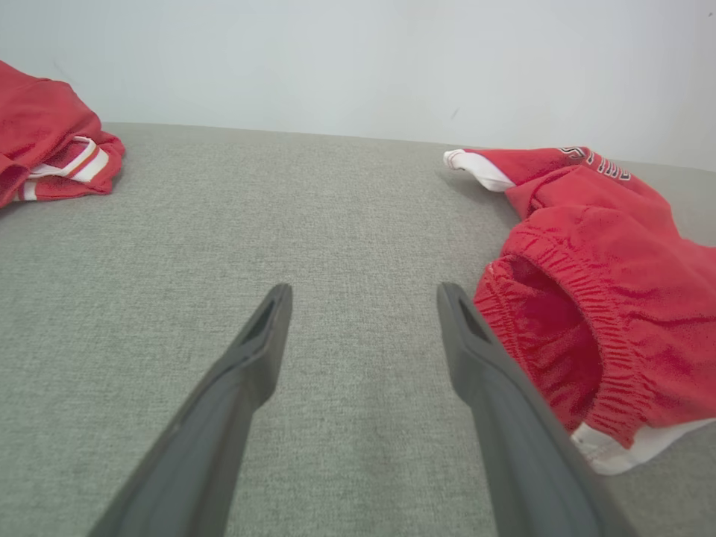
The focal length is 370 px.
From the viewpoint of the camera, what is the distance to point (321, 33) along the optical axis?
0.53 metres

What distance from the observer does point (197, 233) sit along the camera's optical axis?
24.0 cm

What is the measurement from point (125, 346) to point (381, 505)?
0.14m

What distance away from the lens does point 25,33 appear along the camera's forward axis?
1.611ft

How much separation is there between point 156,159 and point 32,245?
0.13m

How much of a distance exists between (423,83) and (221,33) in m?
0.31

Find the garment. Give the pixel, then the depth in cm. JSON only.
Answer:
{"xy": [629, 314], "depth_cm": 15.5}

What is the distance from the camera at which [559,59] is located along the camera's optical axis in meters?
0.58

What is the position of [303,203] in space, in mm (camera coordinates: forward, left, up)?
(279, 41, 49)

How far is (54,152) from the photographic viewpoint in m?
0.28

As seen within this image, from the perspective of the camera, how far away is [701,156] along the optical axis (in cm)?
70.0

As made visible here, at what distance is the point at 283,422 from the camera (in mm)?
156

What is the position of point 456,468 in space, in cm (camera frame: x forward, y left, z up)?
(14.9, -4.2, -8.6)

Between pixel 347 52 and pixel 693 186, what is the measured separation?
0.49 metres

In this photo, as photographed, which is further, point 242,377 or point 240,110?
point 240,110

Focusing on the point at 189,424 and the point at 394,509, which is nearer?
the point at 189,424

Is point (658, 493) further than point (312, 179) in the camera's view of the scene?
No

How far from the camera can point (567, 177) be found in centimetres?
24.6
